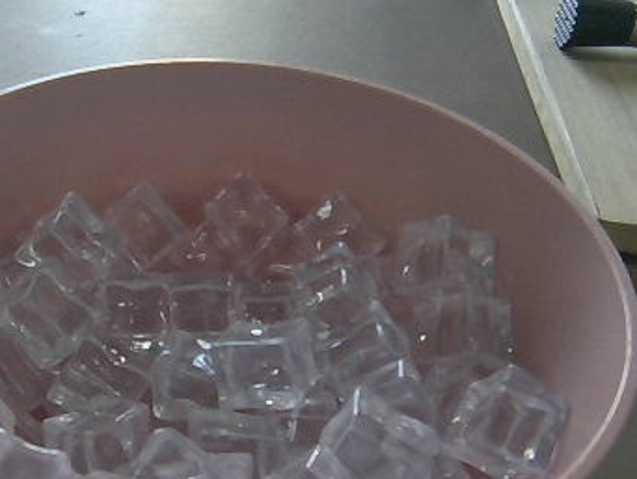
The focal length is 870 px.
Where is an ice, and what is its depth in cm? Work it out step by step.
Location: (509, 420)
Edge pixels: (462, 400), (554, 446)
Apparent span = sqrt((554 - 462)**2 + (446 - 400)**2) = 103 px
Physical span ~ 2.6 cm
Distance = focal length * physical span / apparent span = 870 * 2.6 / 103 = 22.0 cm
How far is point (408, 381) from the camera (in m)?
0.25
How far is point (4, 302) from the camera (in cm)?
25.8
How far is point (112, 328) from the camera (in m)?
0.27
